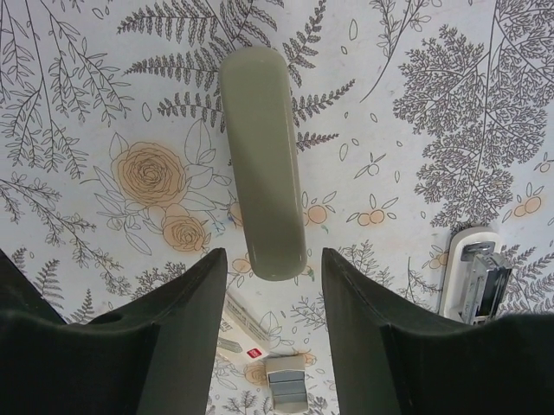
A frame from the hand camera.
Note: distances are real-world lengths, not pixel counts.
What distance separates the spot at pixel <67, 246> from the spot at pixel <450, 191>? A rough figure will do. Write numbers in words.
twenty-four centimetres
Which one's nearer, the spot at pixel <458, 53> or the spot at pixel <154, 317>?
the spot at pixel <154, 317>
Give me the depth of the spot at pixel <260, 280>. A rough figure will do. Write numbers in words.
twenty-three centimetres
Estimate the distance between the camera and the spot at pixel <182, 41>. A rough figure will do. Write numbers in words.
sixteen centimetres
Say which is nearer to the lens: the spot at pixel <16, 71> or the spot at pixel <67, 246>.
the spot at pixel <16, 71>
